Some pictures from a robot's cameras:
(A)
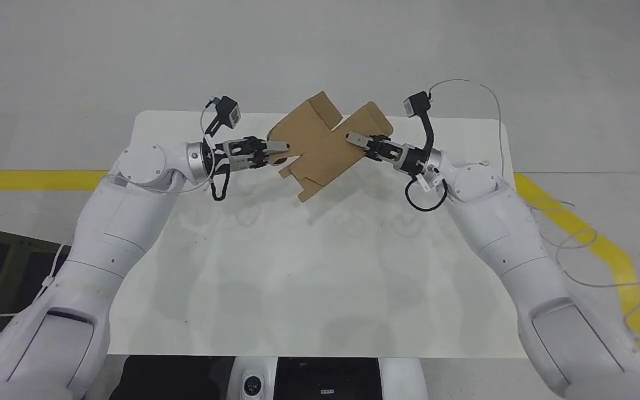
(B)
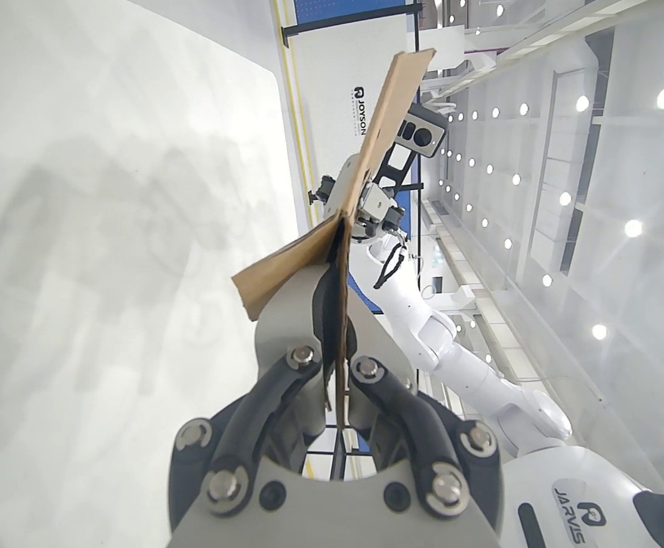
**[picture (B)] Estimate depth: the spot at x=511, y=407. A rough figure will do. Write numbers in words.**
five hundred sixty-one millimetres

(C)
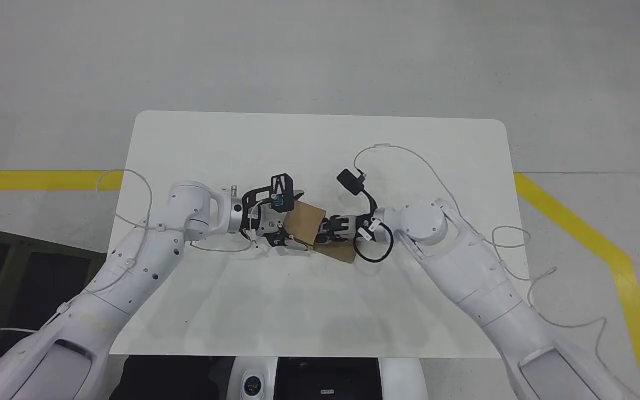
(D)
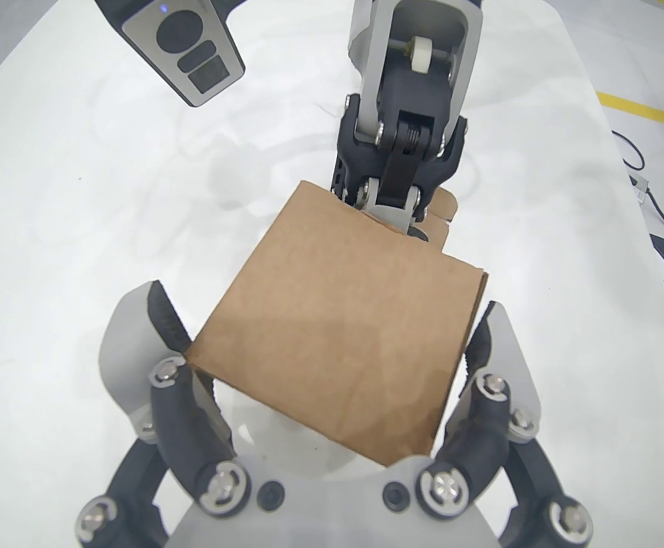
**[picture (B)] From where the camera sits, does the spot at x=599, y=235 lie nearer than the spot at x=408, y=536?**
no

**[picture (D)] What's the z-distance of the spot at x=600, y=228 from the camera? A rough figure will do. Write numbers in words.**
two hundred thirty-seven millimetres

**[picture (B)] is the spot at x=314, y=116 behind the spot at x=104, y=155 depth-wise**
yes

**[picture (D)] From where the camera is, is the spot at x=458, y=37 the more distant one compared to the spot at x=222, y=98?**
no

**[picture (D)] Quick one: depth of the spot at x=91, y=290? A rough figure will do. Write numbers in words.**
one hundred sixty-eight millimetres

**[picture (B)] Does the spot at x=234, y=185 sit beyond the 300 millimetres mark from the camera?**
yes

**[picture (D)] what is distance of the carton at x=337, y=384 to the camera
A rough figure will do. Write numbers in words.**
eighty-eight millimetres

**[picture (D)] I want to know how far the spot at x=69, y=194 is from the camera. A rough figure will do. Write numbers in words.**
one hundred ninety-one millimetres

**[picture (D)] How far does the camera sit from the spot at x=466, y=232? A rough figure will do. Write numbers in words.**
two hundred seventeen millimetres

